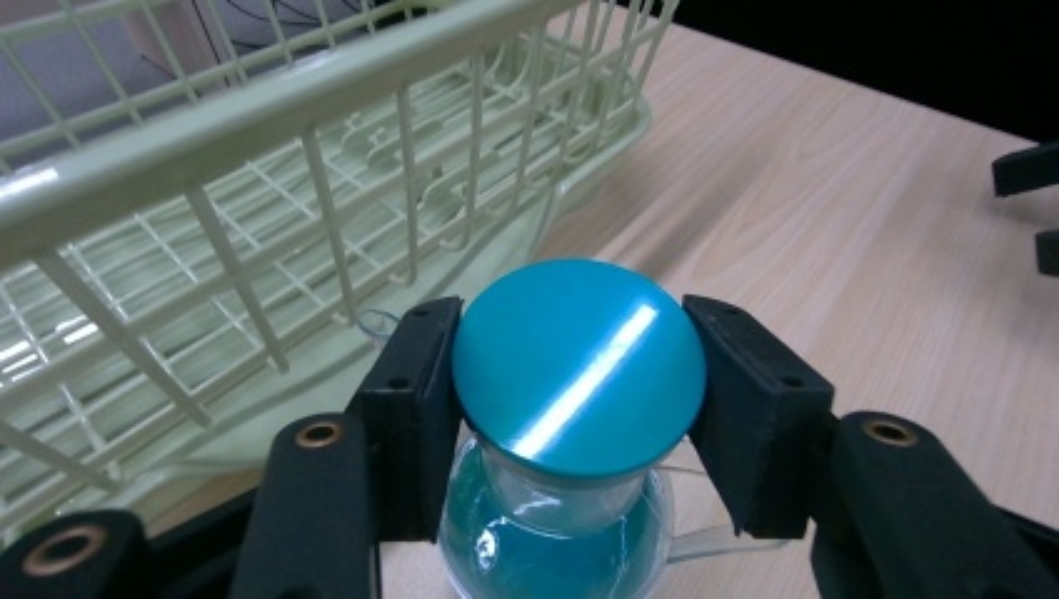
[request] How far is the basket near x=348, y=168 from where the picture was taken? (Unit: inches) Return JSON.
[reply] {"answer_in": 11.8}
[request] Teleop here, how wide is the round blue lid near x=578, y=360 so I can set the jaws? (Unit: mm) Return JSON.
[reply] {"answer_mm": 37}
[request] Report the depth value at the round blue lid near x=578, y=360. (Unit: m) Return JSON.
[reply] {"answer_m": 0.079}
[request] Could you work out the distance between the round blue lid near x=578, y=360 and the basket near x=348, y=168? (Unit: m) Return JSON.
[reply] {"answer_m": 0.258}
